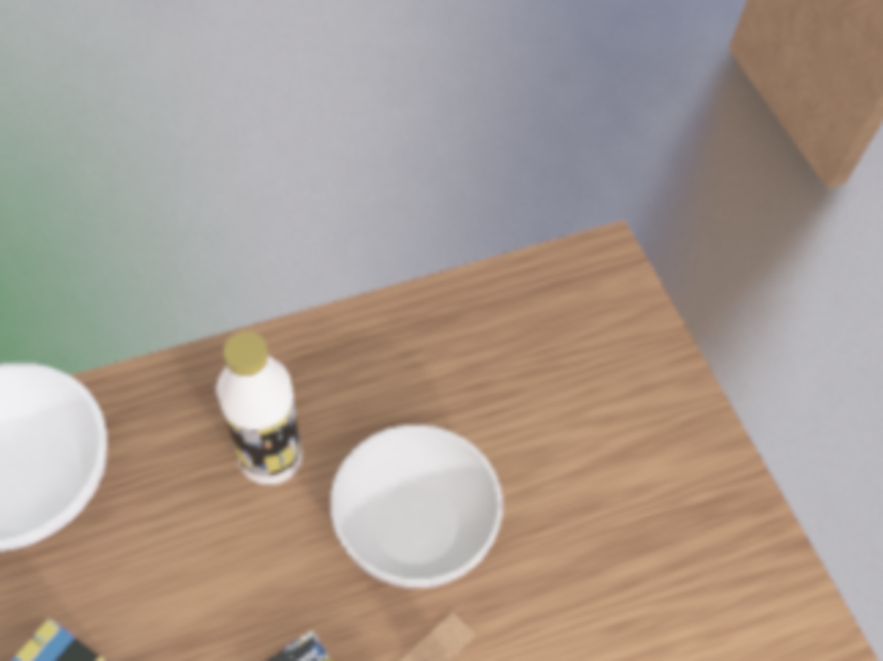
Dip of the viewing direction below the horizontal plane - 57°
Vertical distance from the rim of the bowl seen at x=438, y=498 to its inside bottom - 1.8 in
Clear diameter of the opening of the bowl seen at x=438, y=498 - 5.0 in
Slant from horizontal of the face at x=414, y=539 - 0°
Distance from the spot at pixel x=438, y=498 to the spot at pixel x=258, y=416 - 7.1 in
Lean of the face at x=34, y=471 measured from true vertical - 90°
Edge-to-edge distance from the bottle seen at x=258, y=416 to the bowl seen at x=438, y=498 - 1.8 in
